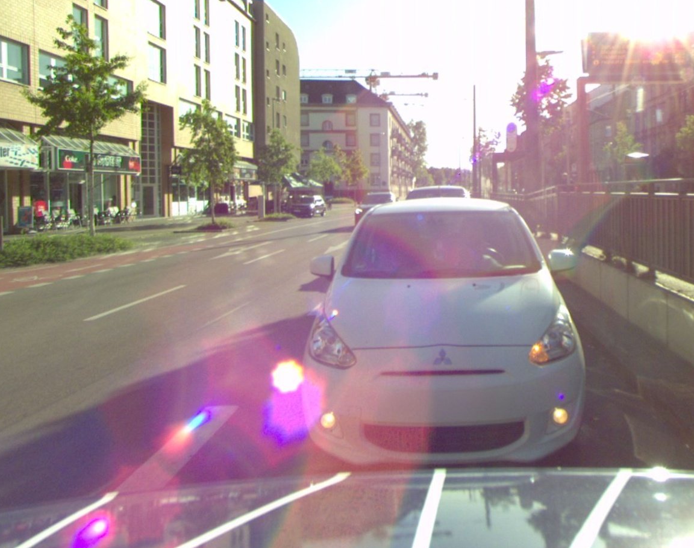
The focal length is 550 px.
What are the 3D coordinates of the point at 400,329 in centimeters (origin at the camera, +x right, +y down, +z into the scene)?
(34, 30, 321)

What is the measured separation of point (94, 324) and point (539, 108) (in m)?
13.4

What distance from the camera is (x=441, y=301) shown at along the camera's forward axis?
11.0 feet

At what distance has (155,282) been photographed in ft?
40.3

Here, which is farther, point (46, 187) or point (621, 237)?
point (46, 187)

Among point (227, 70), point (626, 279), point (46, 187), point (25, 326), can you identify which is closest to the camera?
point (626, 279)

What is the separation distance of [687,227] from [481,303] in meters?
2.05

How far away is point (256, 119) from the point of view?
51.7 m

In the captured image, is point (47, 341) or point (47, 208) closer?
point (47, 341)

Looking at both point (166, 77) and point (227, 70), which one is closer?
point (166, 77)

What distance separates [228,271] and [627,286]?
31.5 ft

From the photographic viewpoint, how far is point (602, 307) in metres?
6.09

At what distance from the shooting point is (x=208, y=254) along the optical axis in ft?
58.3

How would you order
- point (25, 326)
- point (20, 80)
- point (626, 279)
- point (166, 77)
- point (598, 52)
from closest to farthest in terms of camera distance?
point (626, 279) → point (598, 52) → point (25, 326) → point (20, 80) → point (166, 77)

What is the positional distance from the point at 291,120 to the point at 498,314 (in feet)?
197

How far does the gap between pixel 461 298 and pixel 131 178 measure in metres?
33.4

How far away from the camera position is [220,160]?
28006 millimetres

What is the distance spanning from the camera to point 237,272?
1302 centimetres

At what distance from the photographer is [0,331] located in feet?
28.0

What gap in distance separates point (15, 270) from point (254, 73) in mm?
39188

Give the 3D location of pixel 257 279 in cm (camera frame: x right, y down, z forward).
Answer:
(-168, 4, 1189)

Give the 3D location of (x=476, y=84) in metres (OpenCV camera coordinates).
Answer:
(10.50, -15.06, 41.08)

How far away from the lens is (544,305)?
11.1ft
